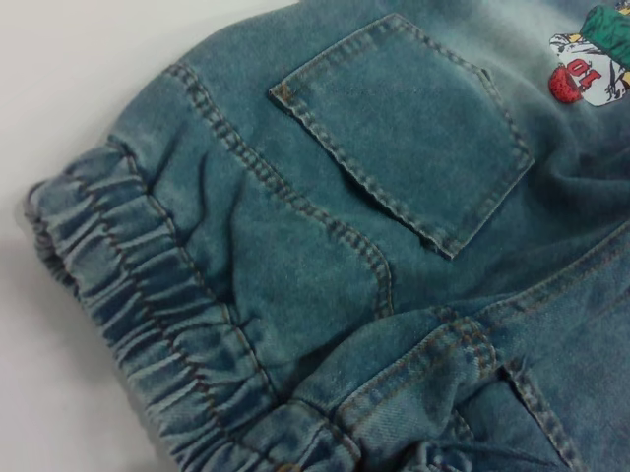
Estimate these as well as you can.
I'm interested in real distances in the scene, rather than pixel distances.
direct distance pixel 99,183–pixel 339,240: 101 mm
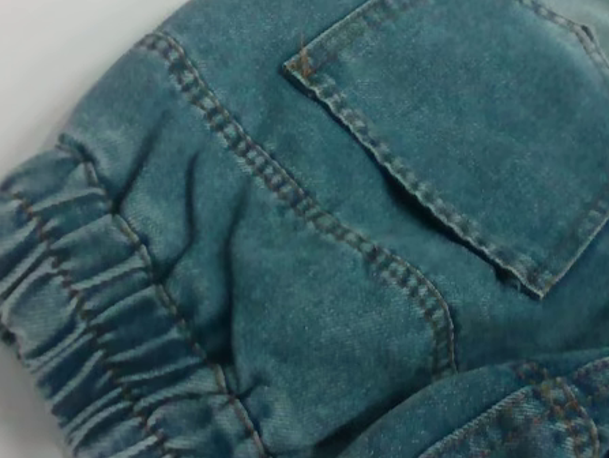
direct distance pixel 119,300–pixel 134,160: 44 mm
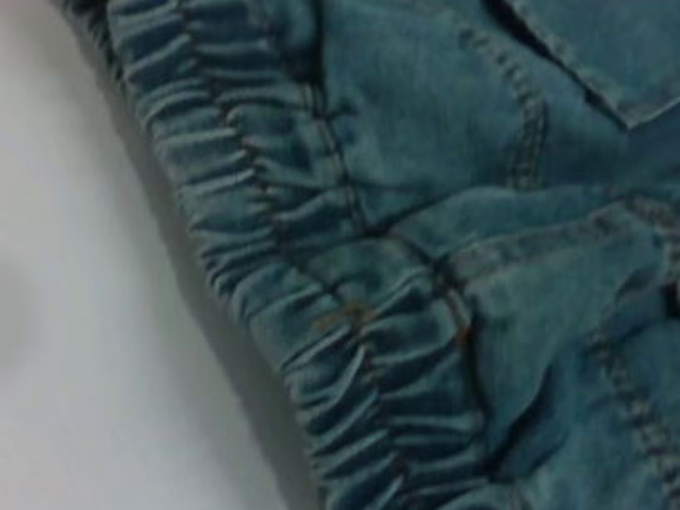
direct distance pixel 188,206–pixel 59,407: 55 mm
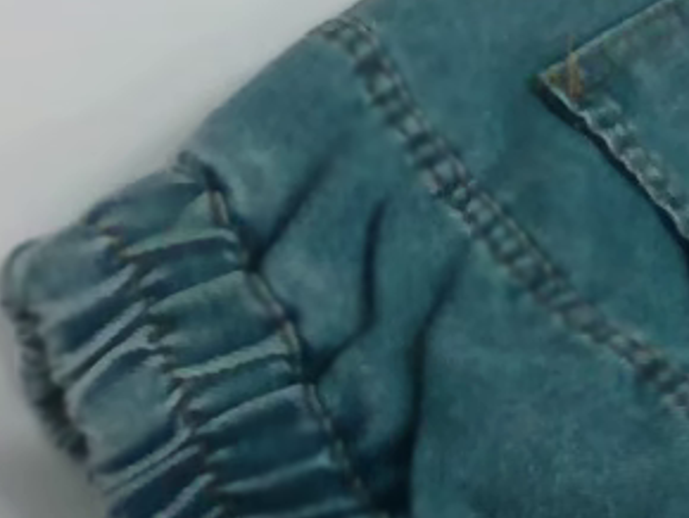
direct distance pixel 169,324–pixel 8,13: 85 mm
